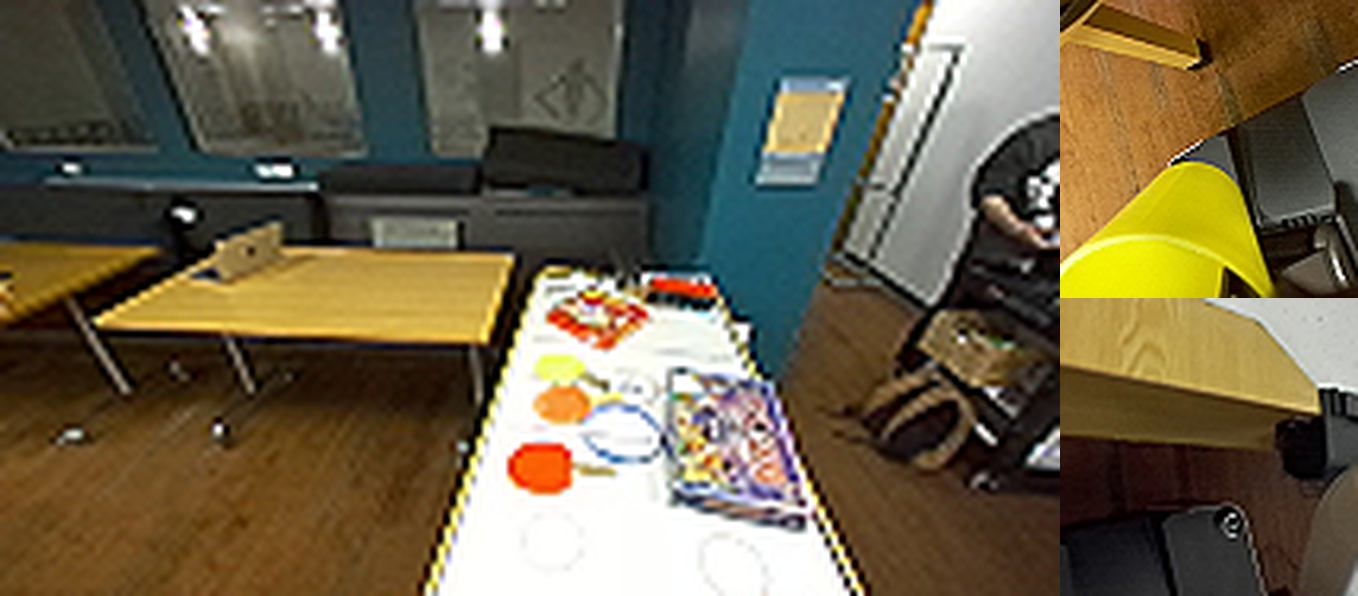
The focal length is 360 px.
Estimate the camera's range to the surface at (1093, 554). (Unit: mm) 713 millimetres.
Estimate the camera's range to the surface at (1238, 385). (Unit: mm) 243 millimetres.
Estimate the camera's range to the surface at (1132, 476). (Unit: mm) 1038 millimetres.
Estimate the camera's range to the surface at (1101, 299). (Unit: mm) 198 millimetres.
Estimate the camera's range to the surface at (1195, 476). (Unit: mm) 1163 millimetres.
